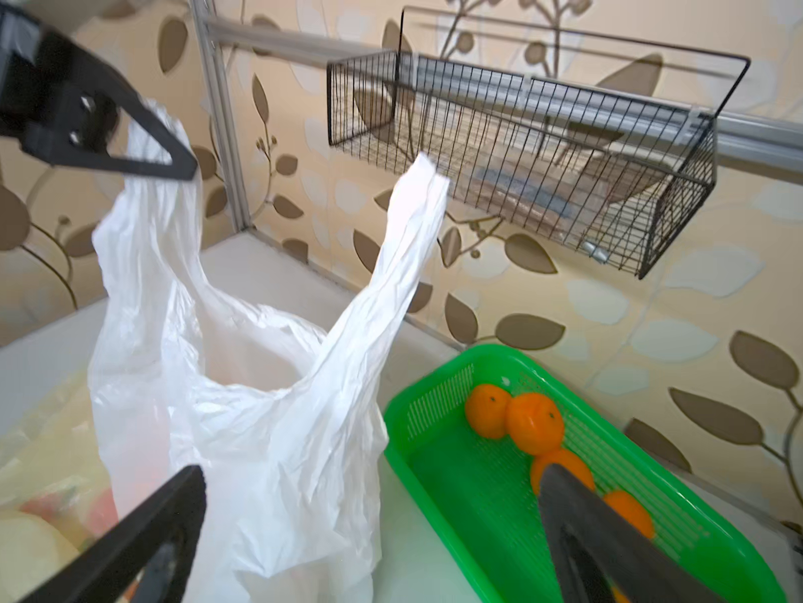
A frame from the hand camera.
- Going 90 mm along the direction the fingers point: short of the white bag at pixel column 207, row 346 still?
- Yes
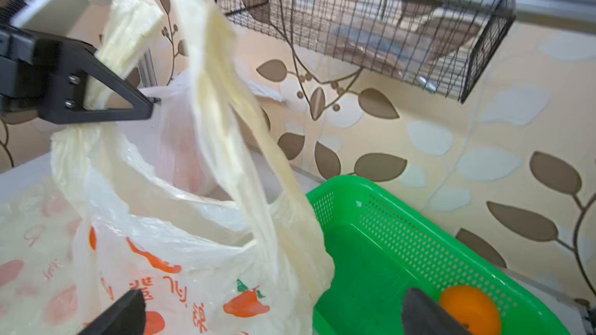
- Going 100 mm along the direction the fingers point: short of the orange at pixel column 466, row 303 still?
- Yes
